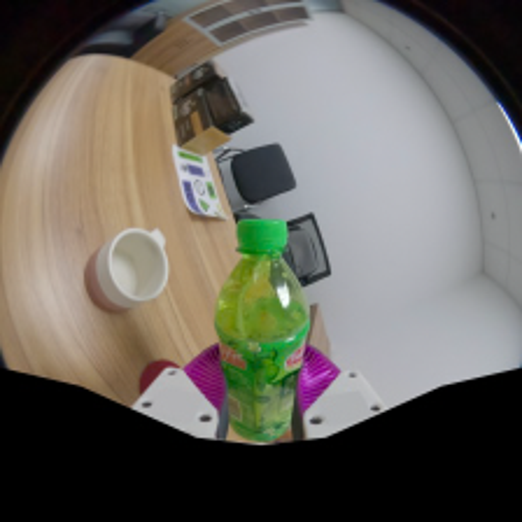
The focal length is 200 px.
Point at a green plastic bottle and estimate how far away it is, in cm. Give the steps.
Position in the image: (262, 311)
Edge pixels: (217, 330), (306, 330)
Span in pixels = 306 - 217 = 89 px
True span ≈ 4.3 cm
Distance = focal length * true span / span in pixels = 200 * 4.3 / 89 = 9.7 cm
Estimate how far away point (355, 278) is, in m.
1.507
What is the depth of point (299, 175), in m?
1.438
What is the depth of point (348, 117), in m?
1.191
